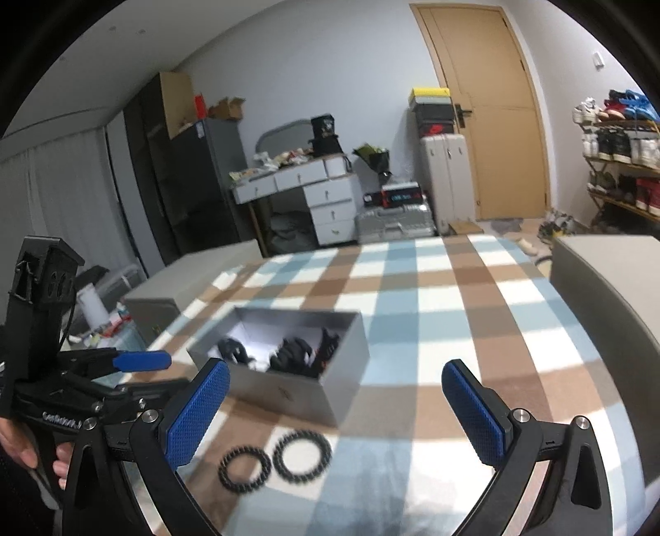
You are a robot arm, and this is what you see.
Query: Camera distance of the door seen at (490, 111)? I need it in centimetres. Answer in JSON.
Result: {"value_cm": 142.9}
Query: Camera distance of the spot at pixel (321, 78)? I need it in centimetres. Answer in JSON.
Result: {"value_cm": 163.3}
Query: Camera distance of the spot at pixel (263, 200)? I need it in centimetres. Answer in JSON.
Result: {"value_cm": 222.3}
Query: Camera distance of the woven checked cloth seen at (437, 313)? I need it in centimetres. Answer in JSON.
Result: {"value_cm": 31.8}
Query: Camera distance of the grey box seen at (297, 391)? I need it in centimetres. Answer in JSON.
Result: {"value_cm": 19.1}
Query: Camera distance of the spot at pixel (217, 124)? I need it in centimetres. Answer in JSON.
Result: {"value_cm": 169.7}
